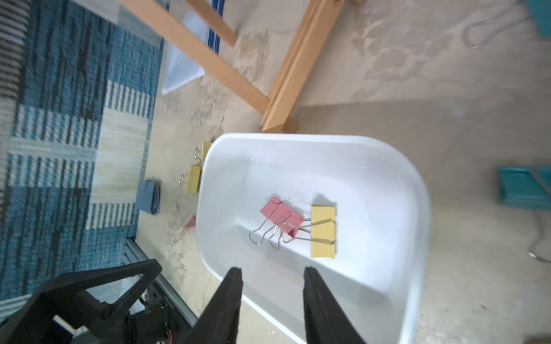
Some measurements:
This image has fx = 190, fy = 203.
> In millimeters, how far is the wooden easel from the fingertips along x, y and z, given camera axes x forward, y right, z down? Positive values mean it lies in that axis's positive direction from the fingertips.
(110, 2, -115)
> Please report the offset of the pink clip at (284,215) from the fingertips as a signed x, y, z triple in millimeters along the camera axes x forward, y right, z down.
(149, 15, 3)
